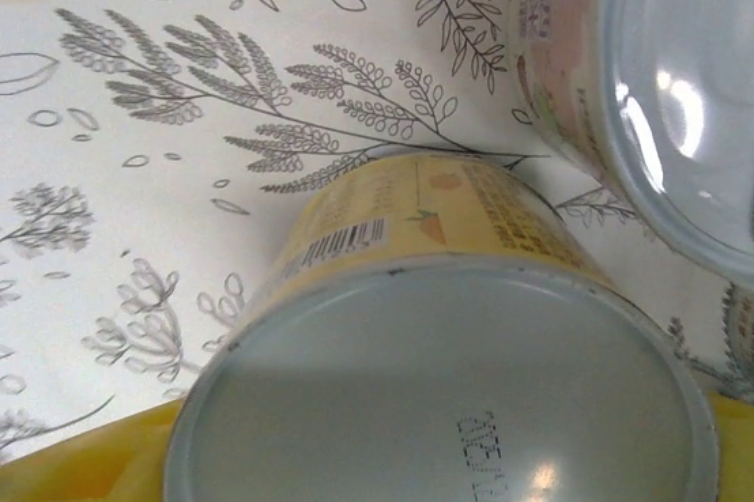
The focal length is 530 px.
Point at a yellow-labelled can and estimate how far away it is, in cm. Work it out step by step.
Position in the image: (448, 416)
Endpoints: (218, 352), (673, 352)
Size in pixels = 673 − 218 = 455 px
Physical size ≈ 5.7 cm
Distance from the camera = focal length × physical size / size in pixels = 530 × 5.7 / 455 = 6.6 cm
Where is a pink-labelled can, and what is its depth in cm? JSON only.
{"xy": [734, 78], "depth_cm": 6.6}
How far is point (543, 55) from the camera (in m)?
0.09
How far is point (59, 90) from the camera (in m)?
0.12
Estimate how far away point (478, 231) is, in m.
0.07
